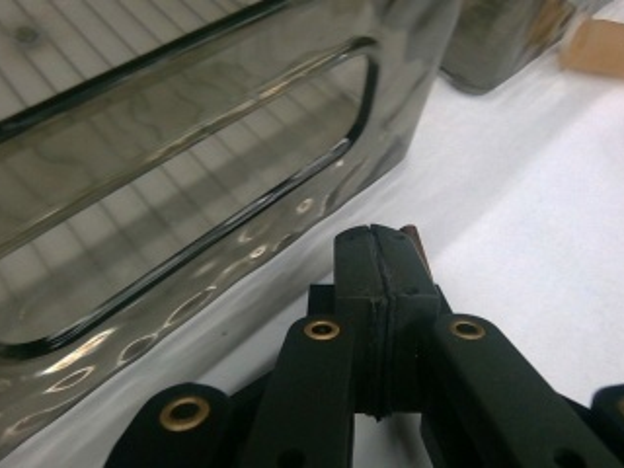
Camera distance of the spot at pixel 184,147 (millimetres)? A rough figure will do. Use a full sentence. By my estimate, the spot at pixel 184,147 is 66mm from the camera.
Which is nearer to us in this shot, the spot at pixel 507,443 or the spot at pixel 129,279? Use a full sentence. Of the spot at pixel 507,443 and the spot at pixel 129,279, the shallower in depth is the spot at pixel 507,443.
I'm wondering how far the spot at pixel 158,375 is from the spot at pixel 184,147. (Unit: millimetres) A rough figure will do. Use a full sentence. The segment joining the spot at pixel 184,147 and the spot at pixel 158,375 has a length of 69mm.
